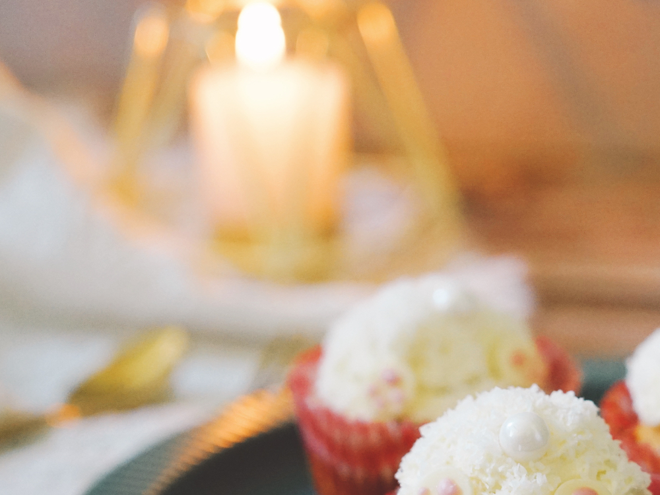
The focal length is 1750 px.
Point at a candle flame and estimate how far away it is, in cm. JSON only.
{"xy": [259, 35], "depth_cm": 58.5}
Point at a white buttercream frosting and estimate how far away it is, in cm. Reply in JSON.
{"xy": [517, 480], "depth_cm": 36.9}
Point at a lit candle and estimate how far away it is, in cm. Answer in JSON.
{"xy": [268, 134], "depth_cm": 61.7}
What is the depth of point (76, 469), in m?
0.485
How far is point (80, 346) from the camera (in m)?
0.573
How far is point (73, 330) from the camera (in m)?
0.585
